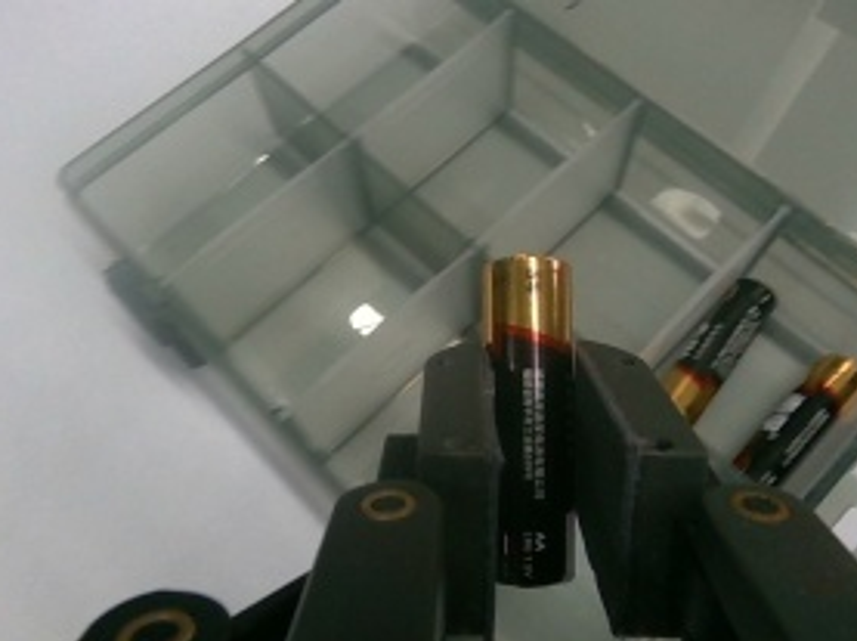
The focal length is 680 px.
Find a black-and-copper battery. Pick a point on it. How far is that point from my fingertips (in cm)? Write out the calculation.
Where the fingertips would meet: at (519, 410), depth ~ 11.2 cm
Black-and-copper battery: at (527, 280), depth ~ 9.8 cm
Forward = object depth - fingertip depth = 9.8 - 11.2 = -1.4 cm
Right of the fingertips ~ 0.0 cm
Down from the fingertips ~ -2.0 cm
Distance = sqrt(forward**2 + right**2 + down**2) = sqrt((-1.4)**2 + 0.0**2 + (-2.0)**2) = 2.4 cm
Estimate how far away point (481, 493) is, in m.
0.075
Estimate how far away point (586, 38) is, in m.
0.239
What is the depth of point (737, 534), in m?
0.065
